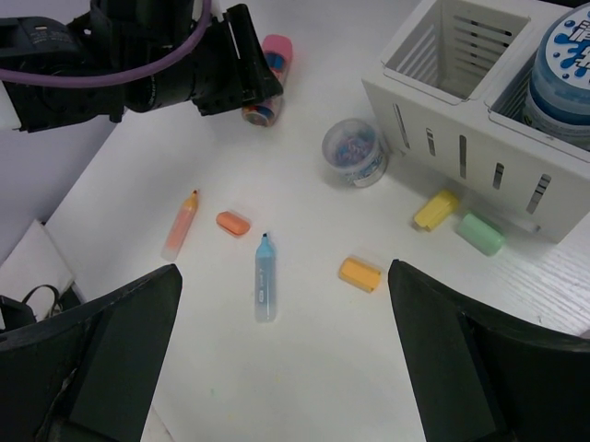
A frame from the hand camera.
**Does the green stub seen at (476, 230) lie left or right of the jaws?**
right

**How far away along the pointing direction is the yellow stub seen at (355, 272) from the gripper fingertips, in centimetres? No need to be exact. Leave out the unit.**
12

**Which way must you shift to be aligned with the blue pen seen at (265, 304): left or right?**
left

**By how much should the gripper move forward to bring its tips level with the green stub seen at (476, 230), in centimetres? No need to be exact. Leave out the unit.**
13

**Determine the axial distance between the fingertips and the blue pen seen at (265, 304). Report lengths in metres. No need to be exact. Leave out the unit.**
0.11

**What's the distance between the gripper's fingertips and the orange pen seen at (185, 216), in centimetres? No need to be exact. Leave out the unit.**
38

